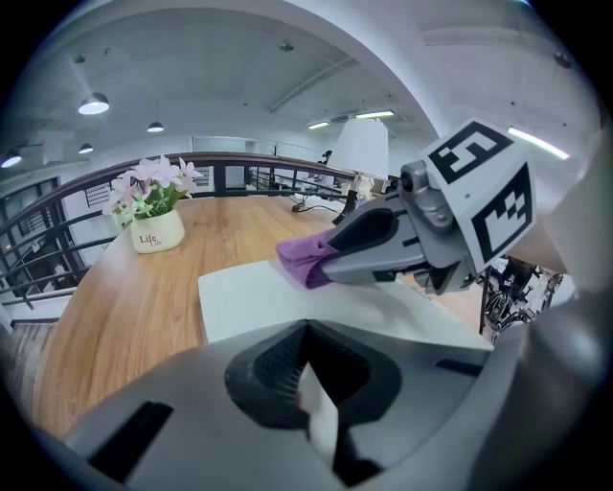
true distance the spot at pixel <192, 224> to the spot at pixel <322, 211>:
539 millimetres.
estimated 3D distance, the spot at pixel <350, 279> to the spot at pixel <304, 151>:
6314 millimetres.
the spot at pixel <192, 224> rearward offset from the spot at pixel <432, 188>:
287 millimetres.
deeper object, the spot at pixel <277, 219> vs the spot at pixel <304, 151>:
The spot at pixel <304, 151>.
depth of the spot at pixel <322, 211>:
689 millimetres.
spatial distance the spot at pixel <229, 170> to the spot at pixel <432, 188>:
6062 millimetres.
